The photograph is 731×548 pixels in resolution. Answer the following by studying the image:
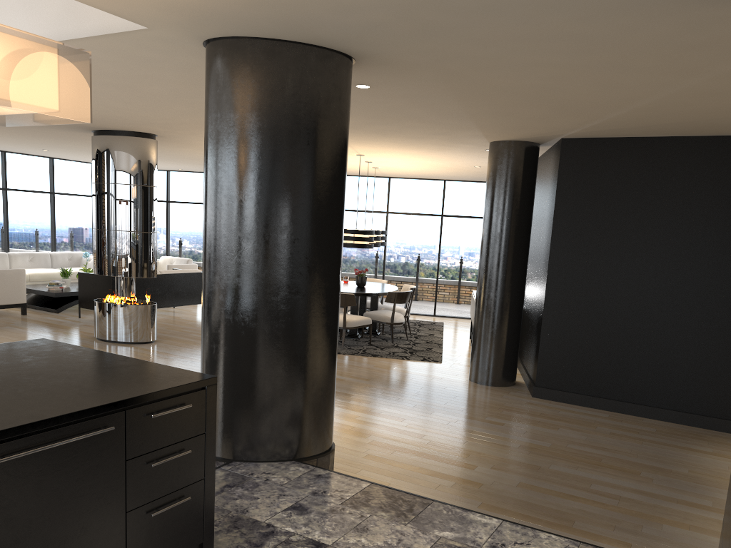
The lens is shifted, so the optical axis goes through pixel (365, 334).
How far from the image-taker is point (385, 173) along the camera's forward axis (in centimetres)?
1192

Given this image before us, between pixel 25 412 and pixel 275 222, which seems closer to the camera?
pixel 25 412

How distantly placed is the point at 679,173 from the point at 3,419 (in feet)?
19.6

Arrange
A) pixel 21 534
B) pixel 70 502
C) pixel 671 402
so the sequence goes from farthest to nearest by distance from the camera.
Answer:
pixel 671 402, pixel 70 502, pixel 21 534

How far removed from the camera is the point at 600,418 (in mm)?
6208

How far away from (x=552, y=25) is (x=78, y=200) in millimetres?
12613

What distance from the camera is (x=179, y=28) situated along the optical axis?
136 inches

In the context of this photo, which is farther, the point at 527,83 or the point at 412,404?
the point at 412,404

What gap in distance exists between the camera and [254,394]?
3.90 m

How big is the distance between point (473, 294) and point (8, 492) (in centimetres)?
885

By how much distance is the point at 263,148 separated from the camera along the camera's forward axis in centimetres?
365

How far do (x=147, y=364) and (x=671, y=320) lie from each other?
5168 mm

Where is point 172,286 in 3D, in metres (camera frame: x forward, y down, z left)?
(10.74, -0.82, 3.29)

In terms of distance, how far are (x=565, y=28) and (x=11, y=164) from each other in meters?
12.0

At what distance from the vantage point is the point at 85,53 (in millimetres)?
2292

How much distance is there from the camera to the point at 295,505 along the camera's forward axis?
11.1 ft

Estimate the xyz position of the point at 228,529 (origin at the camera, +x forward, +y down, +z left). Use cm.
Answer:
(309, 96, 67)

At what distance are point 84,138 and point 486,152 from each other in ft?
18.7

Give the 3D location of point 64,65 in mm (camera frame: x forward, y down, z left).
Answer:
(2230, -952, 1065)

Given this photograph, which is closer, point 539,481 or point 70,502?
point 70,502

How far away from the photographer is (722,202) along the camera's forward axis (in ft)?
19.0

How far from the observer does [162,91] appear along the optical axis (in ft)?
17.3

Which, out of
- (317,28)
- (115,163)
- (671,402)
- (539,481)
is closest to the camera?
(317,28)
